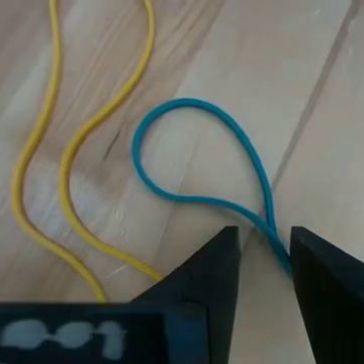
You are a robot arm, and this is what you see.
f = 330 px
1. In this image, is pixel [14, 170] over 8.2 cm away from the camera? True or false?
true
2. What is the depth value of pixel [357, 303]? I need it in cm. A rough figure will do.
6
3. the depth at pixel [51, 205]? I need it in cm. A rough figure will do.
11
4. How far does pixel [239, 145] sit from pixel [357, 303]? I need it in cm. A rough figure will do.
7
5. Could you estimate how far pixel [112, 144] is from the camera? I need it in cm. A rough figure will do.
11
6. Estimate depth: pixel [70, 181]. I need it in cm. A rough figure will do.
11
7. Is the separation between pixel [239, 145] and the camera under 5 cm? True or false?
false
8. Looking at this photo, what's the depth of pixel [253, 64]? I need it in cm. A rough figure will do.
11
